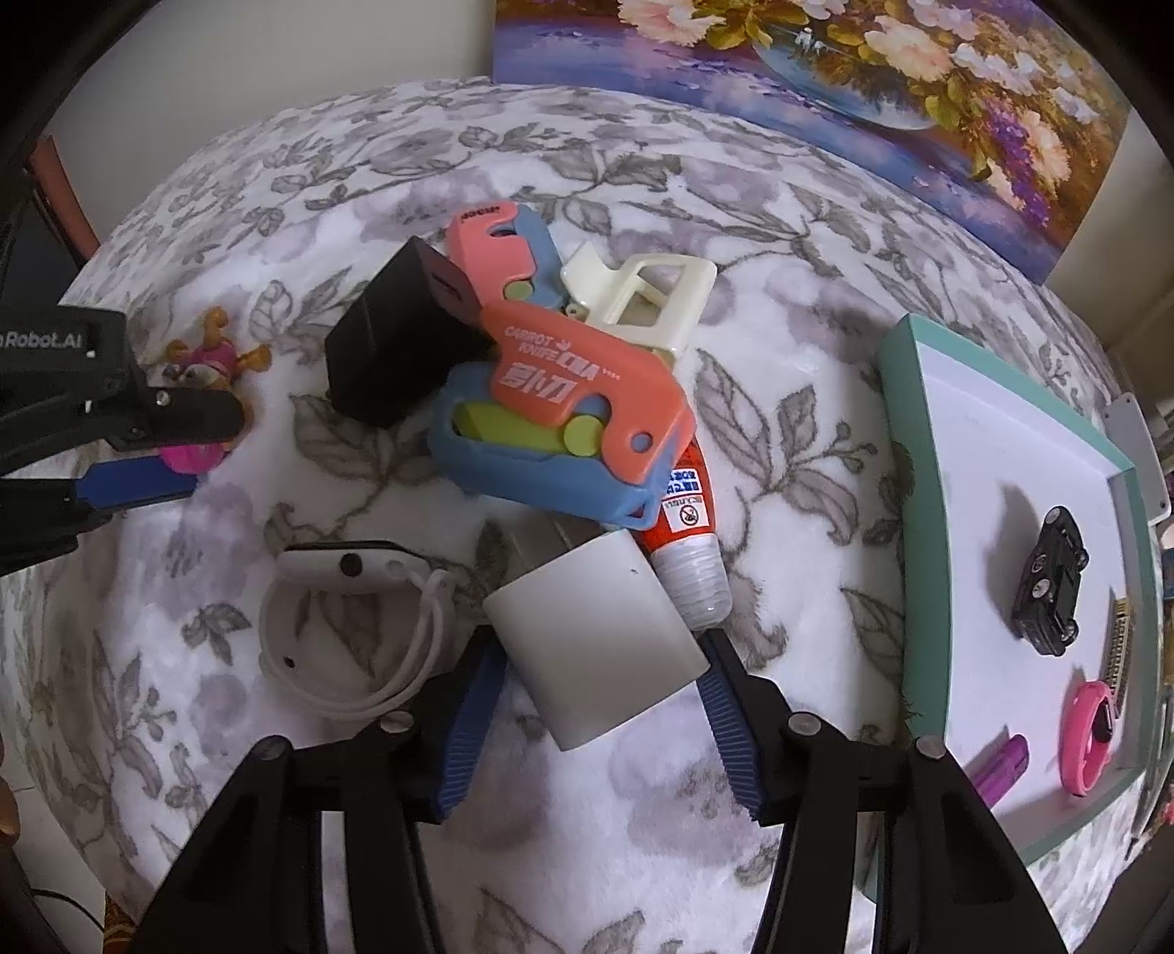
Please state where the white charger is relative to the camera as three numbers (x, y, z) in centimeters, using axes x right, y down, z forward.
=> (0.0, 2.9, 9.9)
